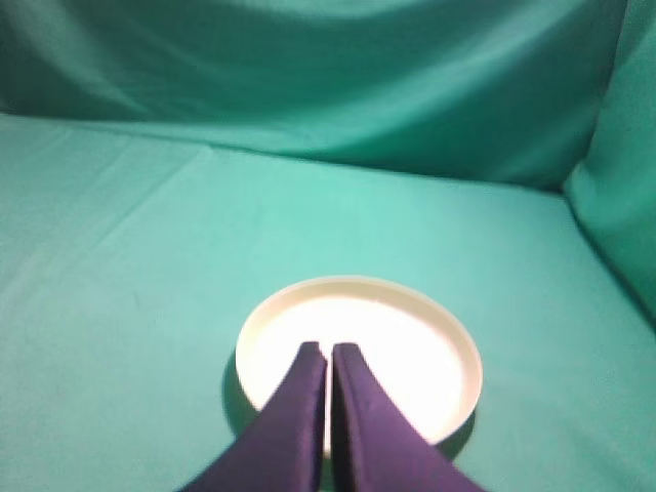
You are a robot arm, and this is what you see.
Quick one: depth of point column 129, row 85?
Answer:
79.6 cm
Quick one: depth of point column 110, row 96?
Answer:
81.1 cm
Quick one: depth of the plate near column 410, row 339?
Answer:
42.5 cm
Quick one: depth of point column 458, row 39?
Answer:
65.1 cm
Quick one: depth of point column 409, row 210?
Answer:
63.7 cm
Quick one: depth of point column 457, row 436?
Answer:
35.0 cm
